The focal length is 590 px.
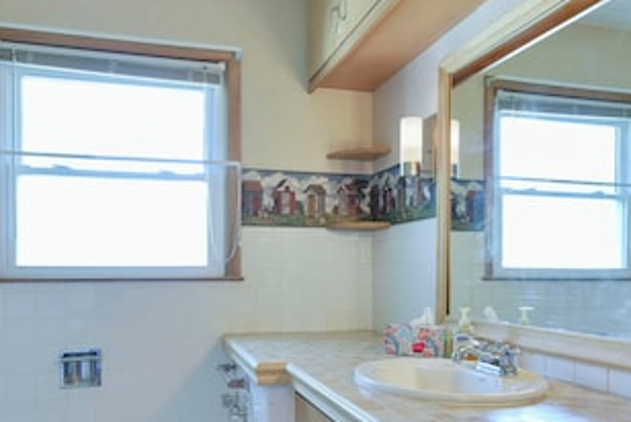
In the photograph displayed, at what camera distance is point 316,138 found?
2.66 meters

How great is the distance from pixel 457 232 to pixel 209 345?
3.83 ft

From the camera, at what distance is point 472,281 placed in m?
1.82

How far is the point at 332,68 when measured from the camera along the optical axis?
2.37 metres

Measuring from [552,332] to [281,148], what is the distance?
1.49 m

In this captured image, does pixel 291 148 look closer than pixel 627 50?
No

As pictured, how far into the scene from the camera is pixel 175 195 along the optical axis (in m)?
2.53

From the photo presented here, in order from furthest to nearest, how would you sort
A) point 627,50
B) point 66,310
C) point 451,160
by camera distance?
point 66,310, point 451,160, point 627,50

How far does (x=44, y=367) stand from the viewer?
2275 millimetres

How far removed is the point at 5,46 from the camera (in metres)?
2.39

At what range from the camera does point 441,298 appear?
195 cm

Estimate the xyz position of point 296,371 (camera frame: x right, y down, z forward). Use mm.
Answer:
(-54, 460, 1627)

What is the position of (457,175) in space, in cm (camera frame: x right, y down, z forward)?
(47, -11, 193)

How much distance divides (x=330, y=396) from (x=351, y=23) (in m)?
1.32

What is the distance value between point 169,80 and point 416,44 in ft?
3.53

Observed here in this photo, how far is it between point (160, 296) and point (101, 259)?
284 millimetres

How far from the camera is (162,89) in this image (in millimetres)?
2566

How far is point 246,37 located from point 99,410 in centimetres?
167

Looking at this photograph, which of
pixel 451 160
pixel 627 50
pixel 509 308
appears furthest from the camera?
pixel 451 160

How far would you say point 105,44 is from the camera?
248 centimetres

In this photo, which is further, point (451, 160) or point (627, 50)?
point (451, 160)

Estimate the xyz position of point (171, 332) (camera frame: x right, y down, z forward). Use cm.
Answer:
(-60, 51, 241)

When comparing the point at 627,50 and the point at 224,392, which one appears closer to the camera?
the point at 627,50
